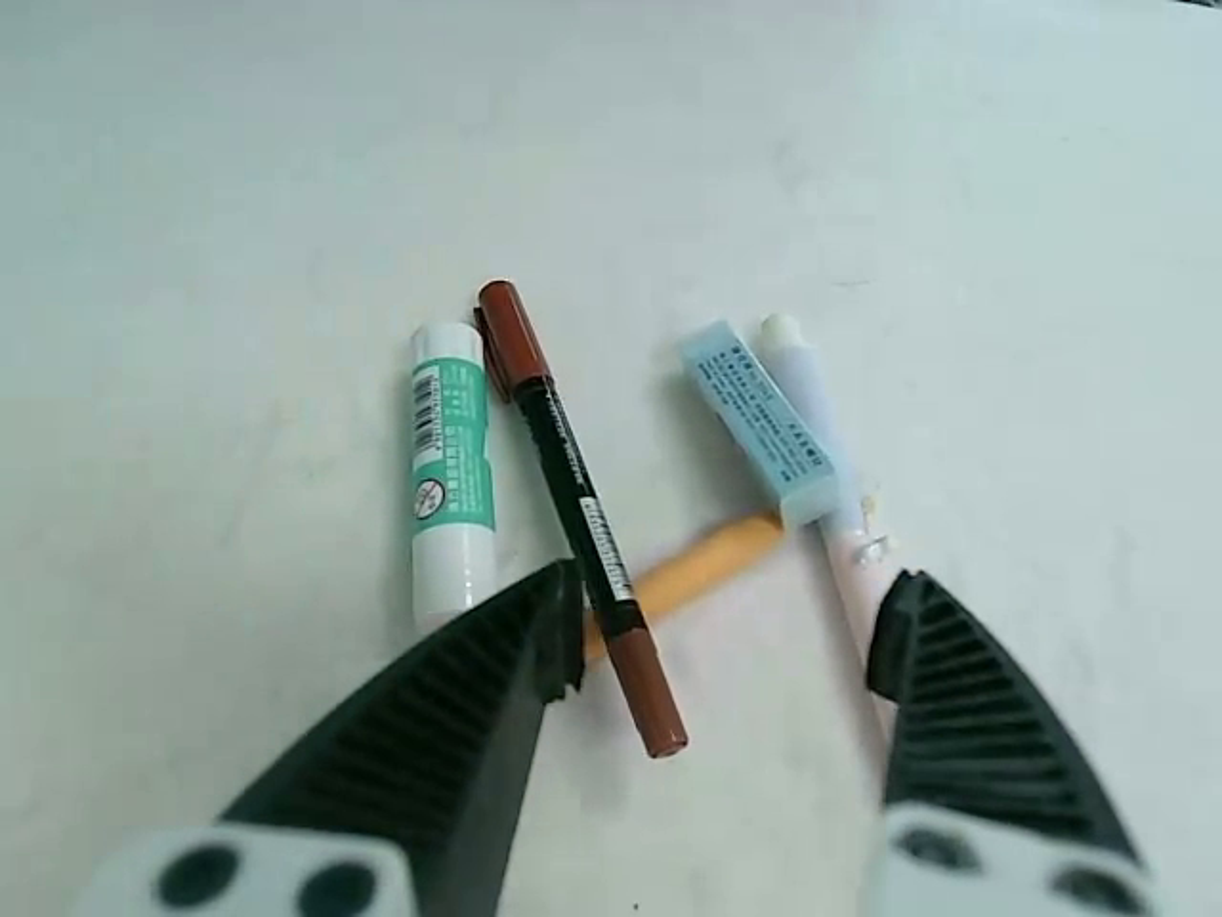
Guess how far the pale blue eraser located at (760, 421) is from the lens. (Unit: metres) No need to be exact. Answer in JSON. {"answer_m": 0.20}
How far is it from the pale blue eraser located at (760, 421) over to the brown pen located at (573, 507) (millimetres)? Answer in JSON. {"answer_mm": 47}
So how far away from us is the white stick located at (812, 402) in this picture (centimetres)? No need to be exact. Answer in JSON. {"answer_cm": 21}
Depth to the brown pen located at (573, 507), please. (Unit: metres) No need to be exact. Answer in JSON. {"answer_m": 0.19}
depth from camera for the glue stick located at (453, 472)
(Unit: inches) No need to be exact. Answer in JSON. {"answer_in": 8}
